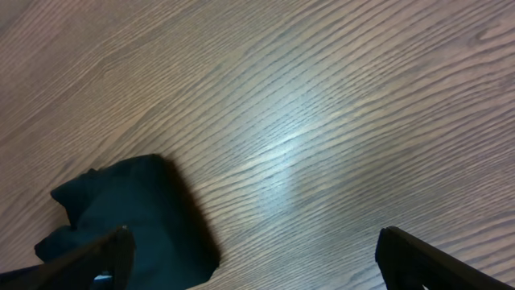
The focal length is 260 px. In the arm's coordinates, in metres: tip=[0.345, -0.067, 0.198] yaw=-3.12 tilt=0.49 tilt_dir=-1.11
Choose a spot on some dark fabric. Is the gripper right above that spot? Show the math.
Dark fabric: pixel (125, 194)
Going straight down, the gripper lands at: (297, 177)
Offset right in the picture ≈ -0.217 m
Offset up in the picture ≈ -0.026 m
Picture right, in the arm's axes = (cos(yaw), sin(yaw)) = (cos(-3.12), sin(-3.12)) = (-1.000, -0.022)
Picture up, in the arm's axes = (-sin(yaw), cos(yaw)) = (0.022, -1.000)
Move = offset right × picture right + offset up × picture up = -0.217 × (-1.000, -0.022) + (-0.026) × (0.022, -1.000) = (0.216, 0.031) m
Goal = tip + move = (0.345, -0.067) + (0.216, 0.031) = (0.561, -0.036) m
Distance to move = √(0.216² + 0.031²) = 0.218 m
Lined up (within 0.02 m)? 0.218 ≥ 0.02, so no
